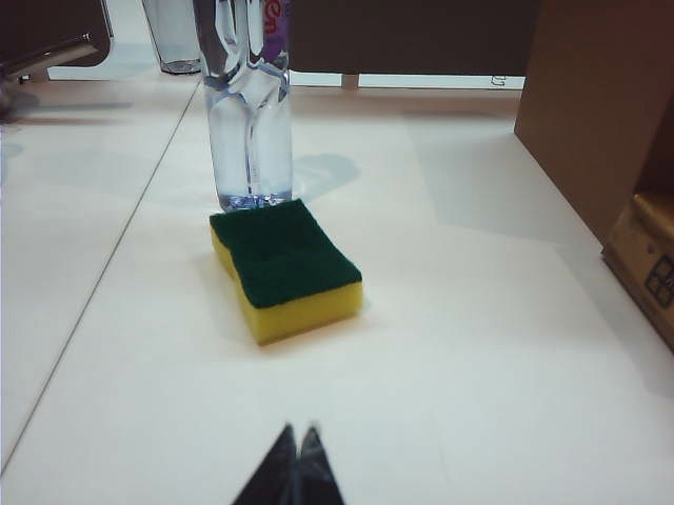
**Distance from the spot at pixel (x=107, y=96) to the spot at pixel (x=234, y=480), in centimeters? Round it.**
54 centimetres

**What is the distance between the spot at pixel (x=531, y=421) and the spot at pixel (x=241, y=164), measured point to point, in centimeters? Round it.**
26 centimetres

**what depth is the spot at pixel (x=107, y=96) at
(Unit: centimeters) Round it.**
60 centimetres

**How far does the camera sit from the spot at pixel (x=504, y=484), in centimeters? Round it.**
22 centimetres

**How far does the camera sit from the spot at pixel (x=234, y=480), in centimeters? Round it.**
22 centimetres

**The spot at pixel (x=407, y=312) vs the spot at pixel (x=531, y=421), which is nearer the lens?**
The spot at pixel (x=531, y=421)

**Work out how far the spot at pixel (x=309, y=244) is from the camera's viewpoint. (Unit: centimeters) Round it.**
32 centimetres

